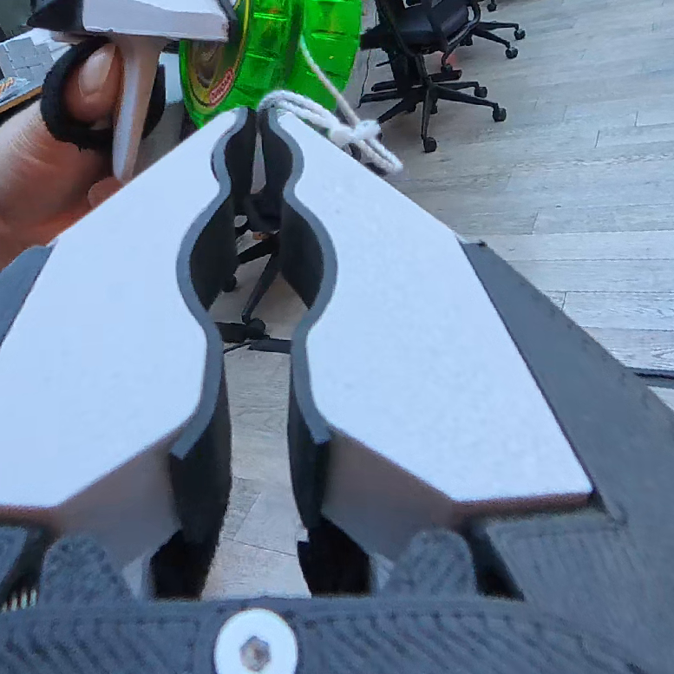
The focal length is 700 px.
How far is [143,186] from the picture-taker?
102mm

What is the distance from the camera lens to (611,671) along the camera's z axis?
0.059m

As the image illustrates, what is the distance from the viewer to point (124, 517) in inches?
2.83

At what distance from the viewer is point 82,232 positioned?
0.094m

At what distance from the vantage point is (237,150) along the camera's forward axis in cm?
11.7

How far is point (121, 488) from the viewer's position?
0.229 feet

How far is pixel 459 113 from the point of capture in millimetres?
3493

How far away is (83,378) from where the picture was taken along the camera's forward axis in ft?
0.252
